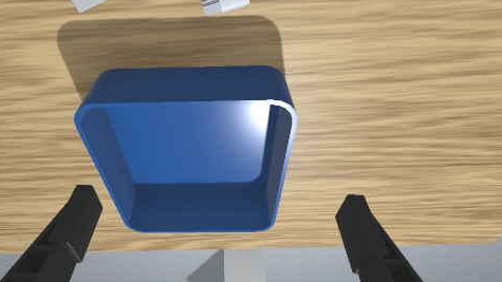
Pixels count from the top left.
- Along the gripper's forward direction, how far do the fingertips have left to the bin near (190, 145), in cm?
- Roughly 19.8 cm
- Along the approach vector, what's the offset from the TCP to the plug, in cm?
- Roughly 18.7 cm
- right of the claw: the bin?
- No
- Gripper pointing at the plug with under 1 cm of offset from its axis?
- No
